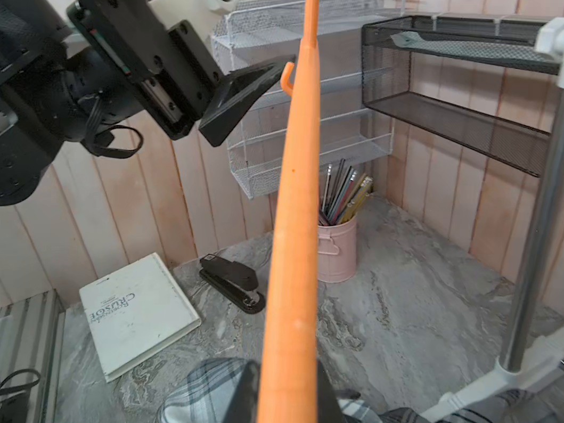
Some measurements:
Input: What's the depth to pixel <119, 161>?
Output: 67.4cm
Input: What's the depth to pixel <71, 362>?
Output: 57.9cm
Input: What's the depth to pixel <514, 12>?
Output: 51.6cm
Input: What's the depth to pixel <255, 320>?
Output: 60.7cm
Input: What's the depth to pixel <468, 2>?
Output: 56.3cm
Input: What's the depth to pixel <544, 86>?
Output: 51.4cm
